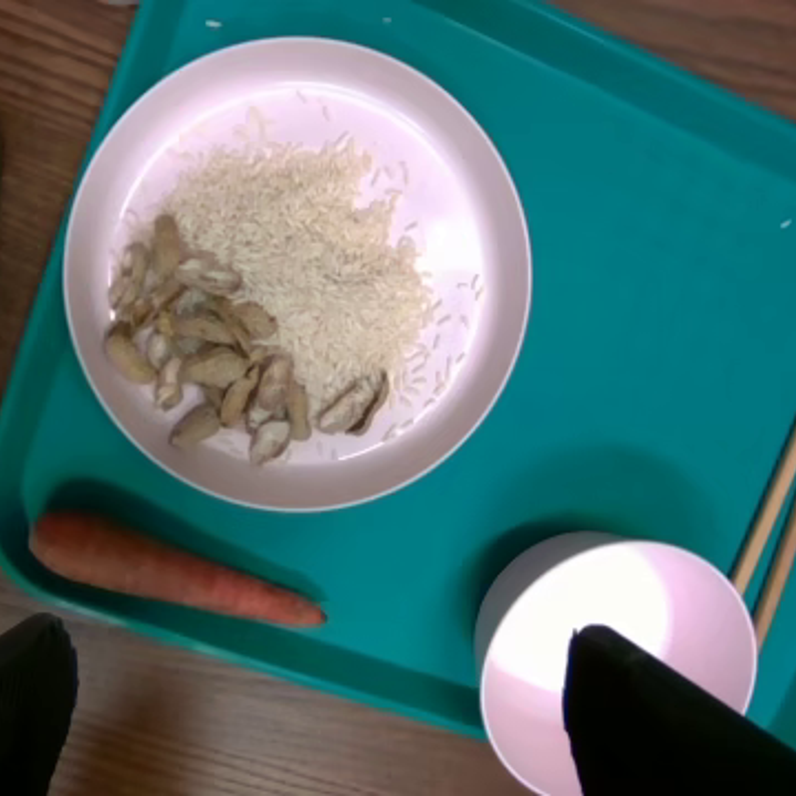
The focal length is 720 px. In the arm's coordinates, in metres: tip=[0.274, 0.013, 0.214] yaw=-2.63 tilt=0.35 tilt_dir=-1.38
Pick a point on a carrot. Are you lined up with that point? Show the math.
Carrot: at (91, 551)
Where the gripper would land: (263, 419)
Offset right in the image: about -0.069 m
Offset up in the image: about -0.051 m
Image right, in the arm's axes = (cos(yaw), sin(yaw)) = (cos(-2.63), sin(-2.63)) = (-0.872, -0.490)
Image up, in the arm's axes = (-sin(yaw), cos(yaw)) = (0.490, -0.872)
Move = offset right * image right + offset up * image up = -0.069 * (-0.872, -0.490) + (-0.051) * (0.490, -0.872) = (0.035, 0.078) m
Goal = tip + move = (0.274, 0.013) + (0.035, 0.078) = (0.309, 0.091) m
Distance to move = sqrt(0.035^2 + 0.078^2) = 0.085 m
Lined up (within 0.02 m)? 0.085 >= 0.02, so no
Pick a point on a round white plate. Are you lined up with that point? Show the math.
Round white plate: at (304, 91)
Where the gripper would land: (263, 419)
Offset right in the image: about 0.016 m
Offset up in the image: about 0.133 m
Image right, in the arm's axes = (cos(yaw), sin(yaw)) = (cos(-2.63), sin(-2.63)) = (-0.872, -0.490)
Image up, in the arm's axes = (-sin(yaw), cos(yaw)) = (0.490, -0.872)
Move = offset right * image right + offset up * image up = 0.016 * (-0.872, -0.490) + 0.133 * (0.490, -0.872) = (0.051, -0.124) m
Goal = tip + move = (0.274, 0.013) + (0.051, -0.124) = (0.325, -0.111) m
Distance to move = sqrt(0.051^2 + (-0.124)^2) = 0.134 m
Lined up (within 0.02 m)? 0.134 >= 0.02, so no
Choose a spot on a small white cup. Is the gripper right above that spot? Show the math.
Small white cup: at (593, 578)
Where the gripper would land: (263, 419)
Offset right in the image: about 0.154 m
Offset up in the image: about -0.076 m
Image right, in the arm's axes = (cos(yaw), sin(yaw)) = (cos(-2.63), sin(-2.63)) = (-0.872, -0.490)
Image up, in the arm's axes = (-sin(yaw), cos(yaw)) = (0.490, -0.872)
Move = offset right * image right + offset up * image up = 0.154 * (-0.872, -0.490) + (-0.076) * (0.490, -0.872) = (-0.172, -0.009) m
Goal = tip + move = (0.274, 0.013) + (-0.172, -0.009) = (0.102, 0.004) m
Distance to move = sqrt((-0.172)^2 + (-0.009)^2) = 0.172 m
Lined up (within 0.02 m)? 0.172 >= 0.02, so no
